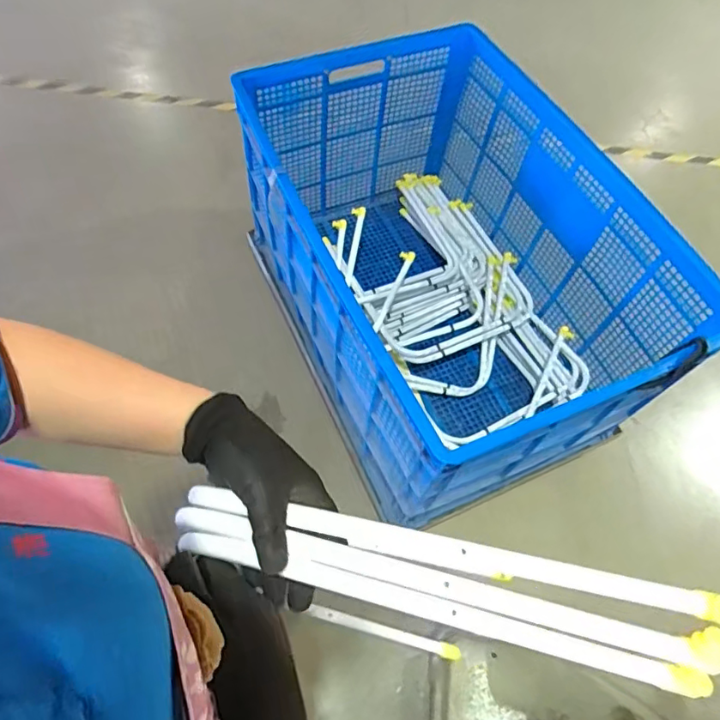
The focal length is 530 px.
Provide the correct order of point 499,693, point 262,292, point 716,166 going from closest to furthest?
point 499,693 → point 262,292 → point 716,166

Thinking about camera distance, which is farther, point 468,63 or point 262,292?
point 262,292

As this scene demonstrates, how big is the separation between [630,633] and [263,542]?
0.285 metres

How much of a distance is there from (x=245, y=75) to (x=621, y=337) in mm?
1126

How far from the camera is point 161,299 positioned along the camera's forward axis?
1.956 metres

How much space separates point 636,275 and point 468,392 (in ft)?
1.673

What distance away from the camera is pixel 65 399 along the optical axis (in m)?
0.373

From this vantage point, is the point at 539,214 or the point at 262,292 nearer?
the point at 539,214

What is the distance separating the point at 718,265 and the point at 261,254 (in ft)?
5.432

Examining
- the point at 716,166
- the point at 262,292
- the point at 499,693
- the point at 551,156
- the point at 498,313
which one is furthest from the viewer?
the point at 716,166

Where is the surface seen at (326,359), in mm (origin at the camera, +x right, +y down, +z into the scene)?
(-90, -3, 1411)

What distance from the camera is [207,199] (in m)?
2.413

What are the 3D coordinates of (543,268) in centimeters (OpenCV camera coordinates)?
(52.1, -26.2, 153.5)

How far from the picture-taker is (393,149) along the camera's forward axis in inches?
67.95

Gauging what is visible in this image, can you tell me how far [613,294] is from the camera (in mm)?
1333

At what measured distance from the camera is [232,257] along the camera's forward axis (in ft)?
6.043

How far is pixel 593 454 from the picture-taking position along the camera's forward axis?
60.76 inches

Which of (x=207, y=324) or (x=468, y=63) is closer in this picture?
(x=468, y=63)

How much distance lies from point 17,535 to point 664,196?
2.409 m

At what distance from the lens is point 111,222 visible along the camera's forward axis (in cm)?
199.4

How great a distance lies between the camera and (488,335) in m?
1.527

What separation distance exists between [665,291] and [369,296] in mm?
701

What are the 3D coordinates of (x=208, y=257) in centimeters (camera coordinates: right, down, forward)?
(-54.3, -37.0, 189.4)
